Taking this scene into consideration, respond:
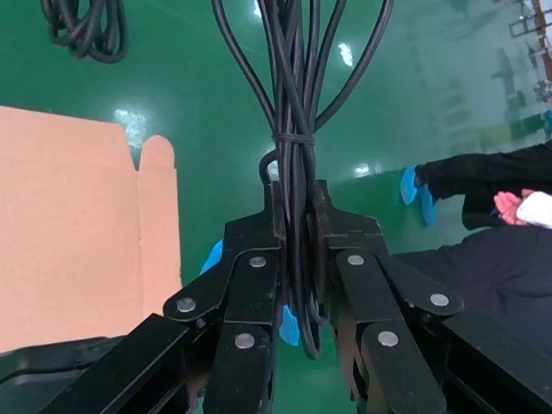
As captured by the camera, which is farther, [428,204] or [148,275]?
[428,204]

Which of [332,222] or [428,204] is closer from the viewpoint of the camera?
[332,222]

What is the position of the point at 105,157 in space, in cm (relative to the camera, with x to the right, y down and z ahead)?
(-17.7, -5.2, 51.2)

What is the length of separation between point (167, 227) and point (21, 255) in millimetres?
157

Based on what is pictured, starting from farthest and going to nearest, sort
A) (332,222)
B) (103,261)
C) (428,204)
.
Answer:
(428,204) > (103,261) > (332,222)

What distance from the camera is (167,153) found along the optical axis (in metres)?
0.567

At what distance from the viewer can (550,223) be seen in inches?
46.11

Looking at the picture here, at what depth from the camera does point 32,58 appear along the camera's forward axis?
550 millimetres

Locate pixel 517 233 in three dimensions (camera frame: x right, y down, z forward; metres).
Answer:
(0.559, 0.062, 1.169)

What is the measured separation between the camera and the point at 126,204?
52.2 cm

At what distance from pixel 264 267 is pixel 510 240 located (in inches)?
46.35

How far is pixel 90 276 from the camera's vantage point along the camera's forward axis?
48.6cm

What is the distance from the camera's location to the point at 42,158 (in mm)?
467

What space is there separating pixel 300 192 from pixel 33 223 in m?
0.388

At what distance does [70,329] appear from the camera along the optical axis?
18.28 inches

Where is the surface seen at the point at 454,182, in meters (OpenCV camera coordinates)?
(0.925, -0.129, 2.608)

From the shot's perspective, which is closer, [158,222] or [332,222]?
[332,222]

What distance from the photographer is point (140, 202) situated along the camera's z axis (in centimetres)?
53.4

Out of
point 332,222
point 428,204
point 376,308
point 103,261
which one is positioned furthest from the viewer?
point 428,204

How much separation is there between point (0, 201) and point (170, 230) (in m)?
0.179

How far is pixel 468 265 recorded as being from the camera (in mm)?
1163

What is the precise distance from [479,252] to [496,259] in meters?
0.041

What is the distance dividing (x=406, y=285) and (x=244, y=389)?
0.044 metres
